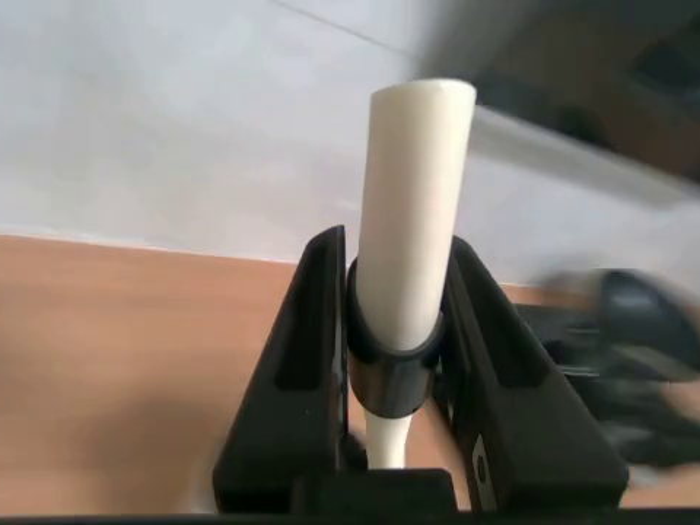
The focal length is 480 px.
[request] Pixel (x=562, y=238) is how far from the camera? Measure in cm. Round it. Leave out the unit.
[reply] 106
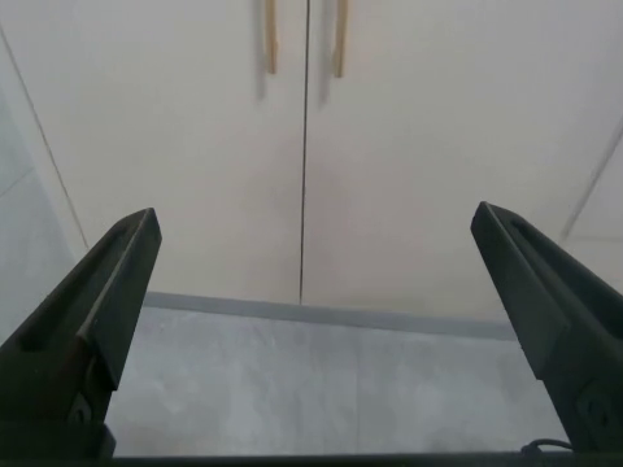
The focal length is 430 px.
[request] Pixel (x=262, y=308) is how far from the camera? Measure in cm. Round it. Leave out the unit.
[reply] 91
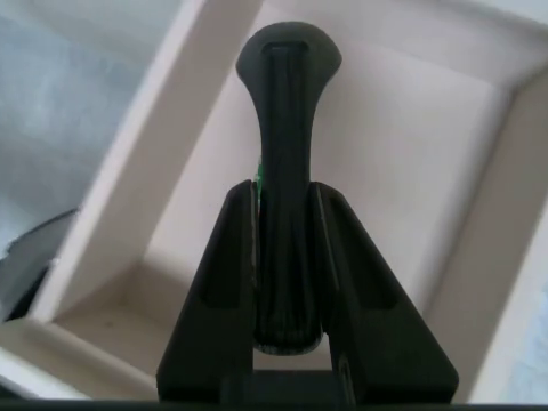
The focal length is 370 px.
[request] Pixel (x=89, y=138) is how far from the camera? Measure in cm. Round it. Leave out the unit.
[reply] 87
